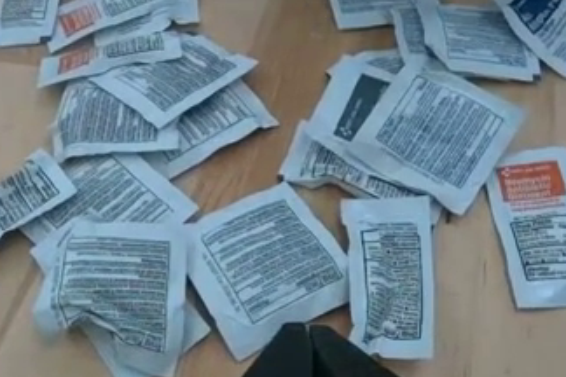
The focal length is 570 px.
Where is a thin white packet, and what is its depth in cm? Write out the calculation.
Position in the image: (386, 224)
Edges: (349, 281), (433, 277)
Size in the image = √((433 − 349)² + (281 − 277)²) = 84 px
Actual size ≈ 2.8 cm
Distance from the camera = focal length × actual size / size in the image = 570 × 2.8 / 84 = 19.0 cm
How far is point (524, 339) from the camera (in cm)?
17.6
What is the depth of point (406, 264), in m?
0.190
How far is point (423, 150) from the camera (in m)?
0.208
